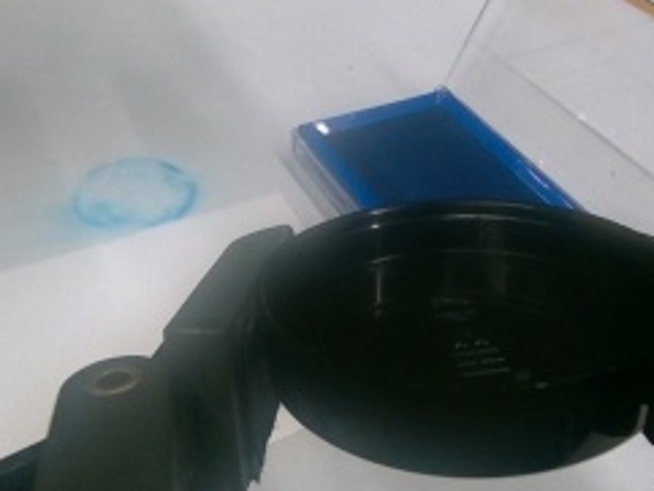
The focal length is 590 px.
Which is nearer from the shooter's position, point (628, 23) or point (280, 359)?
point (280, 359)

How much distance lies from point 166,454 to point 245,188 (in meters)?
0.206

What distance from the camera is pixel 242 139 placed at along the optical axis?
11.22 inches

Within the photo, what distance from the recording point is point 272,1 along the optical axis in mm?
385

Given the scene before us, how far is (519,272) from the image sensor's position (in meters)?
0.132

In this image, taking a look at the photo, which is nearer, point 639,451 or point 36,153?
point 639,451

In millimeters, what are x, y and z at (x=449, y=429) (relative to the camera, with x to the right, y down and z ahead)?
(15, 23, 71)

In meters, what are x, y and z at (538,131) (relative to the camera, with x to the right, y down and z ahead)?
(0.098, -0.053, 0.262)

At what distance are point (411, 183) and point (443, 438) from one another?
18.3 cm

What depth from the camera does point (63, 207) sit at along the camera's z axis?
24.9 cm

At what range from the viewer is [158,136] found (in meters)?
0.284

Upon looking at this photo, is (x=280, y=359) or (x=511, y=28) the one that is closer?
(x=280, y=359)

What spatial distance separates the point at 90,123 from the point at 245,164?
0.076 m

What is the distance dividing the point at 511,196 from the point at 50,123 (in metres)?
0.211

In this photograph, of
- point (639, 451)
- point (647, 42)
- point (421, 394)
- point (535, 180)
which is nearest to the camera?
point (421, 394)

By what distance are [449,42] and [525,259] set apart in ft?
0.879

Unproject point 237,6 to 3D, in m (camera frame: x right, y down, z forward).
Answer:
(-0.054, -0.149, 0.378)

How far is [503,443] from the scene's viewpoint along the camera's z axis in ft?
0.233

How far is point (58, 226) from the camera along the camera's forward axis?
0.793 feet

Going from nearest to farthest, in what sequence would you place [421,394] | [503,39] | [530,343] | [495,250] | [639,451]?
[421,394] → [530,343] → [495,250] → [639,451] → [503,39]

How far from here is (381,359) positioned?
0.107 meters

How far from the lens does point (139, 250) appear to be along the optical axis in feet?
0.768

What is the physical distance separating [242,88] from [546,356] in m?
0.249
